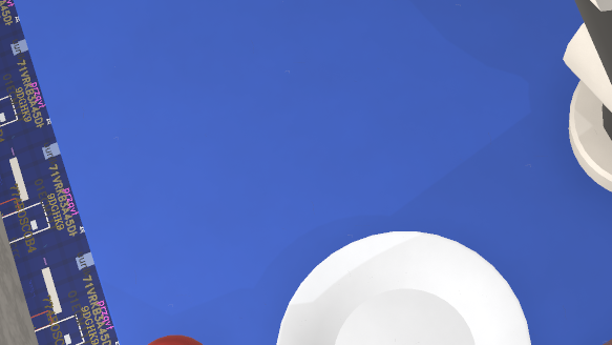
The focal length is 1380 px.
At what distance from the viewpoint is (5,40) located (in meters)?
2.223

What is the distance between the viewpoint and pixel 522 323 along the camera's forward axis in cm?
115.0

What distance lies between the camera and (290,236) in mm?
1230

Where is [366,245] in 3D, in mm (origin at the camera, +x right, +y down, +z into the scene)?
(53, 63, 1193)

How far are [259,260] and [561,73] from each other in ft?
1.047

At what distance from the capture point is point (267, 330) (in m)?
1.206

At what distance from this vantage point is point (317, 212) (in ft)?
4.046

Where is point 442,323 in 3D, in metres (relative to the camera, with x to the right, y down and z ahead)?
(0.117, 0.129, 1.180)

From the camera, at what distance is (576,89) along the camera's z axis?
1.197 m

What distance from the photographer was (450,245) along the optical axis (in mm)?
1181

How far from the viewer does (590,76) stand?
42.20 inches
